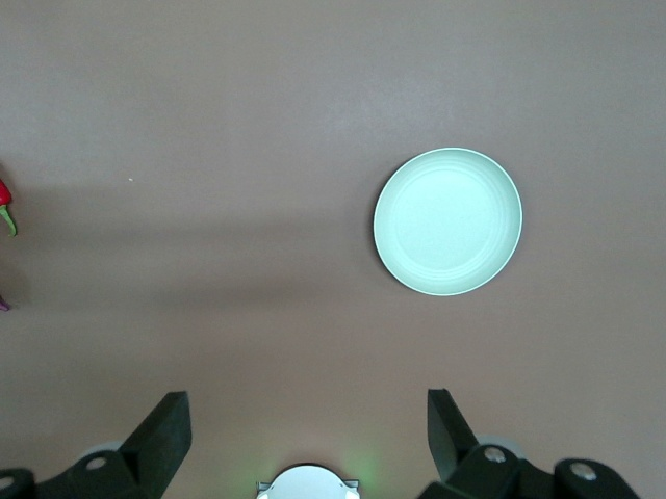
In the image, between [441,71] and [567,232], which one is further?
[567,232]

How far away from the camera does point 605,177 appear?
2.003 ft

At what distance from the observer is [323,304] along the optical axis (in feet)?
2.14

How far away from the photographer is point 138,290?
2.116 ft

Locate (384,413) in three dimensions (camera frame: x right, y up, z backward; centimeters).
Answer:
(8.4, -28.1, -69.4)

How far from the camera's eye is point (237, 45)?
22.37 inches

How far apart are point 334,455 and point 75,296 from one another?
0.52 metres

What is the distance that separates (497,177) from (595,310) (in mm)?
284

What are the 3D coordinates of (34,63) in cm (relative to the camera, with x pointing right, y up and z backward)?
(-43.1, 26.8, -57.2)

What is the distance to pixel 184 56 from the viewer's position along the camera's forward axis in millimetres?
571

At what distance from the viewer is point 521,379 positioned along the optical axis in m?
0.68

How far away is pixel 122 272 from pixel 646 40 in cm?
85.4

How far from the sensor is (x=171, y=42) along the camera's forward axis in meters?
0.57

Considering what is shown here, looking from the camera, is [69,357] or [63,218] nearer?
[63,218]

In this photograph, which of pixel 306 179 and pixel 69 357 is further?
pixel 69 357

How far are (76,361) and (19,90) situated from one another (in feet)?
1.41

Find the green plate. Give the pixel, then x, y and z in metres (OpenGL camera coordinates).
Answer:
[447, 221], at (0.172, 0.045, -0.618)

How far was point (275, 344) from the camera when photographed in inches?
26.23
